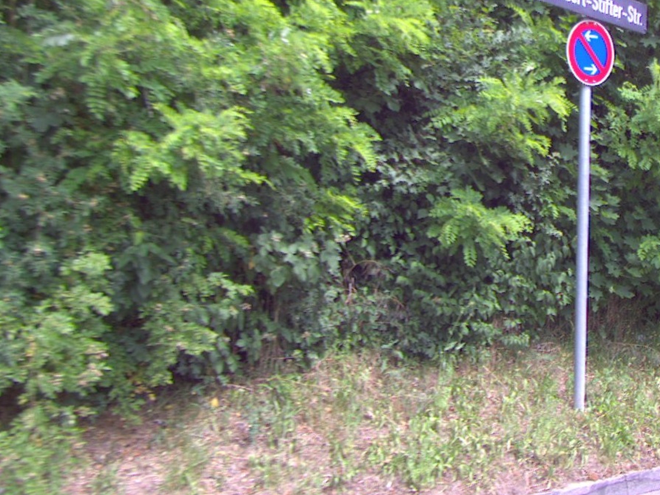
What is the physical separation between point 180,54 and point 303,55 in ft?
1.91

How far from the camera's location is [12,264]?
134 inches

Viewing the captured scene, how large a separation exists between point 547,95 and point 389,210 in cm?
132

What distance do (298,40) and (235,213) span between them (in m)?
0.93

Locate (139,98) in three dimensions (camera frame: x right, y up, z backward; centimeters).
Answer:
(-96, 73, -384)

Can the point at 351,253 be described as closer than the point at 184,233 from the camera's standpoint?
No

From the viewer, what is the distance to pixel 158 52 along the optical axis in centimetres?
350

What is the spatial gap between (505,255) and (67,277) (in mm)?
3373

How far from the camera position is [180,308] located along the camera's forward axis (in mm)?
3667

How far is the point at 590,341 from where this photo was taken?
5.77 metres

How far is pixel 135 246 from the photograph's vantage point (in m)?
3.49

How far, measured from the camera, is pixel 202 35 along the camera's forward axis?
3595mm

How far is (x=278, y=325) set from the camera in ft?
14.9

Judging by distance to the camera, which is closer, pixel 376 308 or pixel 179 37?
pixel 179 37

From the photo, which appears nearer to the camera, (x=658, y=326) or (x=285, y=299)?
(x=285, y=299)

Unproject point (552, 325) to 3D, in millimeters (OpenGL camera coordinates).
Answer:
(1830, -614, -5842)

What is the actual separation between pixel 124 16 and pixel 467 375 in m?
3.14

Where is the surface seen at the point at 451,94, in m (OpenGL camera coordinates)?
(0.85, 1.02, -4.99)

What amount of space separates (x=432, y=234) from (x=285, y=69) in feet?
6.28

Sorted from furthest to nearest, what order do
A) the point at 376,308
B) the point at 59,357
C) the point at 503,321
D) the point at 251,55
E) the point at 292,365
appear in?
the point at 503,321, the point at 376,308, the point at 292,365, the point at 251,55, the point at 59,357

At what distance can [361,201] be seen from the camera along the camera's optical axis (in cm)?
493

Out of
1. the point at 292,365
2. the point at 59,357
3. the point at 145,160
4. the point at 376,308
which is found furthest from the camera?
the point at 376,308

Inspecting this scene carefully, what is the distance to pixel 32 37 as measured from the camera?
3.48 metres
